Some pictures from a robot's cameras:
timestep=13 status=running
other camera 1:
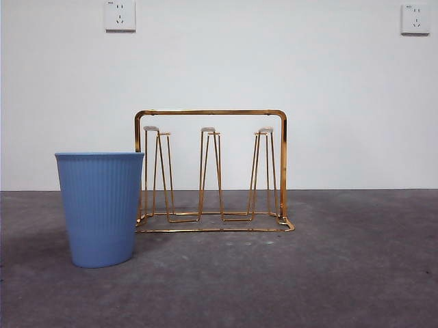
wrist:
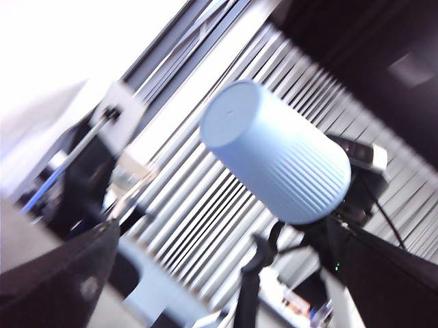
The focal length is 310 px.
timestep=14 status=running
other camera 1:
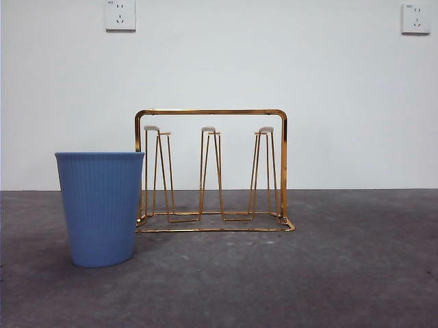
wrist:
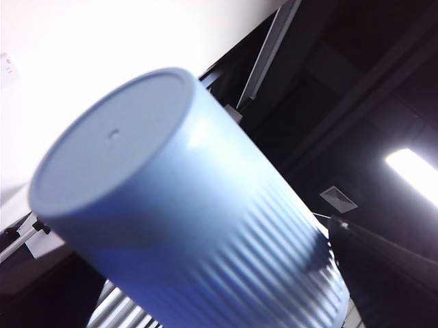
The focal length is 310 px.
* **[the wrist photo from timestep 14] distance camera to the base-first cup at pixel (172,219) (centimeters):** 8
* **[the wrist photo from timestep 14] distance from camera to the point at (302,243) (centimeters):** 10
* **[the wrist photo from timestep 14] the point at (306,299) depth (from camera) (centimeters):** 10
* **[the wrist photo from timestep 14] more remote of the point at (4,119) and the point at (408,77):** point at (408,77)
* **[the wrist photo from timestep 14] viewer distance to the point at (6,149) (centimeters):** 93
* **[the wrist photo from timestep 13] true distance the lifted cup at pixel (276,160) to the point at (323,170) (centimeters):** 5
